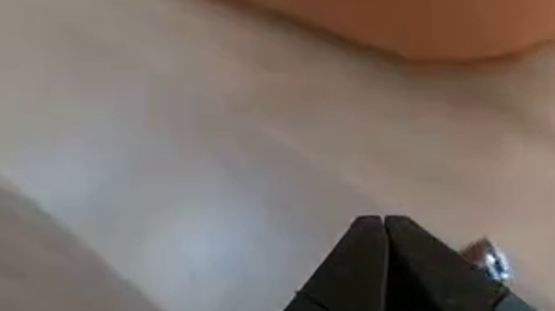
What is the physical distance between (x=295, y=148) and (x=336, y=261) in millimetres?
57

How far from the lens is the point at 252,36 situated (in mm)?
155

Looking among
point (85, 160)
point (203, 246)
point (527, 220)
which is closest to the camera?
point (527, 220)

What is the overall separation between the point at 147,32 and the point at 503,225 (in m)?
0.106

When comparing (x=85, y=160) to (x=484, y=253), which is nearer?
(x=484, y=253)

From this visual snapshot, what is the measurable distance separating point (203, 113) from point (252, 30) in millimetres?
25

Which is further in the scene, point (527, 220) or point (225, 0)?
point (225, 0)

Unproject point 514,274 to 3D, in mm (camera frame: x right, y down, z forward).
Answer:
(46, 23, 113)

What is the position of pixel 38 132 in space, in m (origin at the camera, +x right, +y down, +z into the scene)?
(-0.063, -0.006, 0.168)

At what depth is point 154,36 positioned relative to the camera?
0.167 metres

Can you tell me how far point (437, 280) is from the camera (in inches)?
3.04

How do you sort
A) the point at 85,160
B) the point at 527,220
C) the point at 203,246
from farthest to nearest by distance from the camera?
the point at 85,160 > the point at 203,246 > the point at 527,220

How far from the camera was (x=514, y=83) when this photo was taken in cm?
12.6

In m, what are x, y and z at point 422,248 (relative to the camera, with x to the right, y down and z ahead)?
(0.022, 0.014, 0.089)

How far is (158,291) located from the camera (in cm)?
13.9

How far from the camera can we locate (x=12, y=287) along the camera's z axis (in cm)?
15.3

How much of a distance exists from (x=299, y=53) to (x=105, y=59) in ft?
0.184

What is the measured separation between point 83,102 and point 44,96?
0.045 feet

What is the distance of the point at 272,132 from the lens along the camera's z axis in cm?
14.3

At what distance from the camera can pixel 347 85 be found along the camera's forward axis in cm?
14.0

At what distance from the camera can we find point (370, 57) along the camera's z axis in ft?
0.462

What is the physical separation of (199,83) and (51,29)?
0.056m

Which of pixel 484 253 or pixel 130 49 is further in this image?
pixel 130 49
